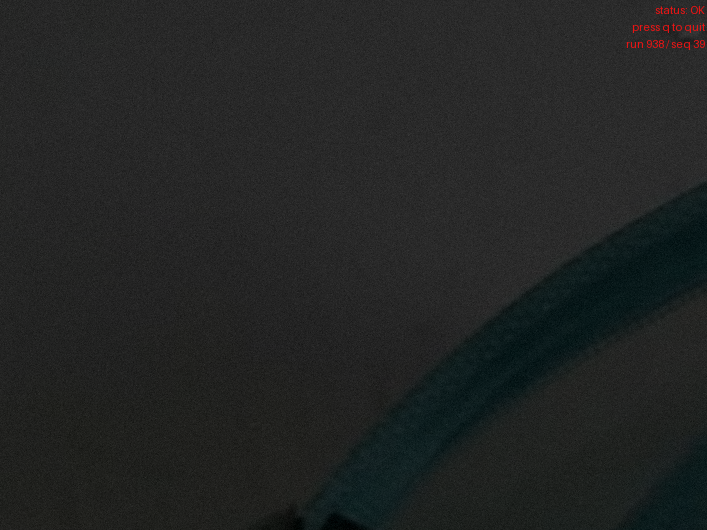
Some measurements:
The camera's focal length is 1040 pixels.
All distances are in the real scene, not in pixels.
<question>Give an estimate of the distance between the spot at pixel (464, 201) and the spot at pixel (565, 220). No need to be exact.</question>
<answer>around 0.03 meters</answer>
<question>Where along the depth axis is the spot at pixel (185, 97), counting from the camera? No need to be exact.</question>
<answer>around 0.36 meters</answer>
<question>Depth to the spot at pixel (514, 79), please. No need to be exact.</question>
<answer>around 0.36 meters</answer>
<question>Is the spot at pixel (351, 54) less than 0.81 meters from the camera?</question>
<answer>yes</answer>
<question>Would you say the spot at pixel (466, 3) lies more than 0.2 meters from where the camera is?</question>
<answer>yes</answer>
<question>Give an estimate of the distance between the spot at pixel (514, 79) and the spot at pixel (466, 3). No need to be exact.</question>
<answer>around 0.03 meters</answer>
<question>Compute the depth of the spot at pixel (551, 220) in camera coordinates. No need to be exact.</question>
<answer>around 0.34 meters</answer>
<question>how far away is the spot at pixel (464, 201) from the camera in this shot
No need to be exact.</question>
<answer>around 0.34 meters</answer>
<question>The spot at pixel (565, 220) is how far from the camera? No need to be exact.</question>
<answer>around 0.34 meters</answer>
